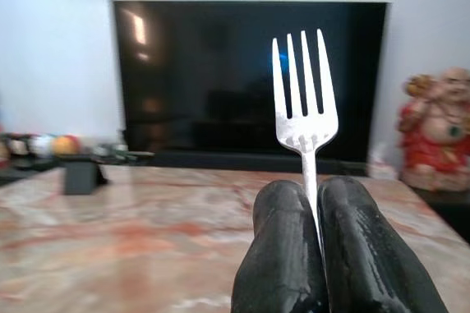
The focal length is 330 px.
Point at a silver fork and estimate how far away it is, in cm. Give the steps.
Pixel: (303, 135)
Opposite edges: (276, 130), (336, 127)
Apparent span = √((336 − 276)² + (130 − 127)²) = 60 px
True span ≈ 2.2 cm
Depth = focal length × true span / apparent span = 330 × 2.2 / 60 = 12.1 cm
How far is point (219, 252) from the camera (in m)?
0.409
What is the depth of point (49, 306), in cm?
30.8
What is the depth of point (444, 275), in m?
0.373
